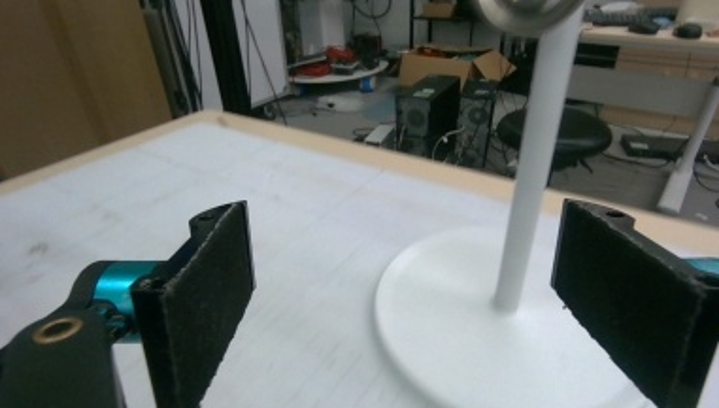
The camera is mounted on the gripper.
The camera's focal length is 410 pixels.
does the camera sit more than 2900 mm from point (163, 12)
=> no
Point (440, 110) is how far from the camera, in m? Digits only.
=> 1.873
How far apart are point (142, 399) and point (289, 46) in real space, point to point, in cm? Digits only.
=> 318.1
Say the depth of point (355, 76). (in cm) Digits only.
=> 307.1
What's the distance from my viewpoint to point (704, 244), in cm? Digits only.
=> 39.2
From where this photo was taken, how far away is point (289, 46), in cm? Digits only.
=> 313.7
